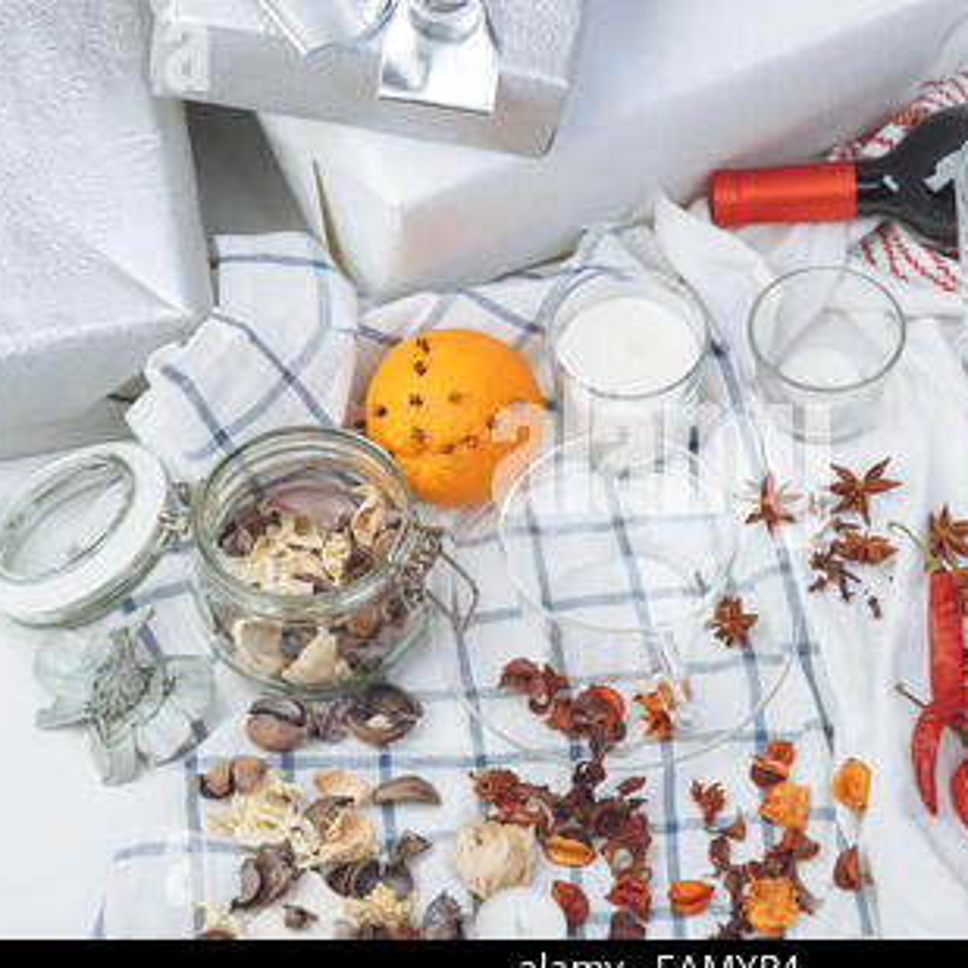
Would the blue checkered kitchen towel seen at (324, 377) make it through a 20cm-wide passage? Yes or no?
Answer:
no
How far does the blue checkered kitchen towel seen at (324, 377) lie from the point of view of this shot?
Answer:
103.1cm
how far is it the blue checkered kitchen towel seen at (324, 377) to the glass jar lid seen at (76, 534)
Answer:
13.2cm
